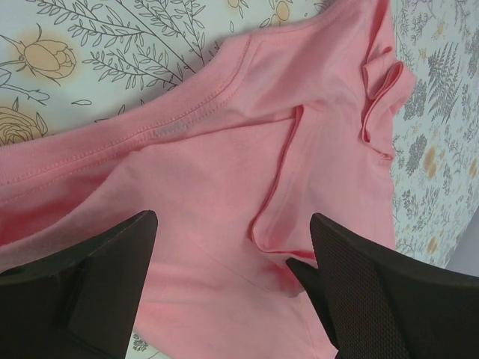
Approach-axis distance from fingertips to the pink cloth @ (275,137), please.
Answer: 3.0 inches
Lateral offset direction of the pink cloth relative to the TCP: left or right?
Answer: Right
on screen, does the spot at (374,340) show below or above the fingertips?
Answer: Below
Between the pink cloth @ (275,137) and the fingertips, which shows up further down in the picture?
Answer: The fingertips
